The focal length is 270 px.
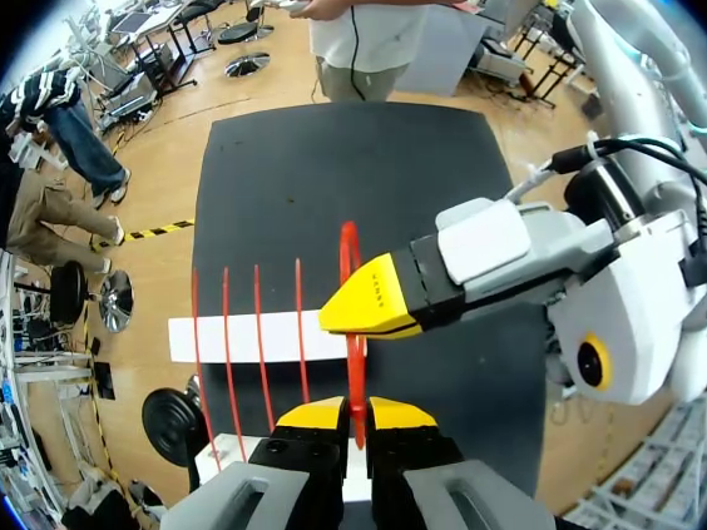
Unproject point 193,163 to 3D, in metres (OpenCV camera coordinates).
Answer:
(-0.977, -0.639, 1.333)

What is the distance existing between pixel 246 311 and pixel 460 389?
0.403 meters

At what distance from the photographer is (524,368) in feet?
1.399

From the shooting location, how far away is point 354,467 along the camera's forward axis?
10.98 inches

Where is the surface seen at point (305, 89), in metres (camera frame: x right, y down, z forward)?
(-0.328, -1.187, 1.486)

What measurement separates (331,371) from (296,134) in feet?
1.541

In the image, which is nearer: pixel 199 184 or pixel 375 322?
pixel 375 322

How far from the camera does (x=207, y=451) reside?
0.284m

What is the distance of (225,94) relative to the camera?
1.470 meters

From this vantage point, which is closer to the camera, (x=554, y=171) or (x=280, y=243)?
(x=554, y=171)

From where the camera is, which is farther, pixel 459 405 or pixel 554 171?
pixel 459 405

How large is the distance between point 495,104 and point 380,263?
90.72 inches

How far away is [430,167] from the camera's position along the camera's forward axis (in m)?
0.509

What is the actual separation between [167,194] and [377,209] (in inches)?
57.42

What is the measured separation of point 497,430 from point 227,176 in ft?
2.453

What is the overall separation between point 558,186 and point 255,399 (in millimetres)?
2193

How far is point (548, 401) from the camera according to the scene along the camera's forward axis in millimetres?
1103

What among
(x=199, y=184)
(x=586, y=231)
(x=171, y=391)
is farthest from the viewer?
(x=171, y=391)

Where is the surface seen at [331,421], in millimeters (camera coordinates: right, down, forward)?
(-8, 53, 79)

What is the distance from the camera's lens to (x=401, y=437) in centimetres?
6.6

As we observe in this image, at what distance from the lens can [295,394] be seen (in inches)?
15.62

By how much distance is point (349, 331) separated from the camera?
11.7 cm

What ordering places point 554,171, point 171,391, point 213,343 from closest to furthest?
point 554,171
point 213,343
point 171,391
